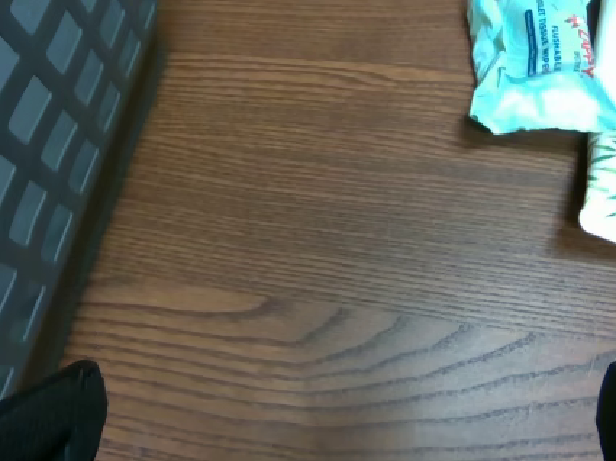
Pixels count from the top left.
Sideways move to line up with the teal packet, please. [centimeters] Count left as positive.
-10.4

After going 40 centimeters forward, am I still short of the teal packet?
no

How far vertically does the teal packet sit from the gripper's forward line, in the gripper's own frame? [centimeters] Use signs: + is down.
-2.4

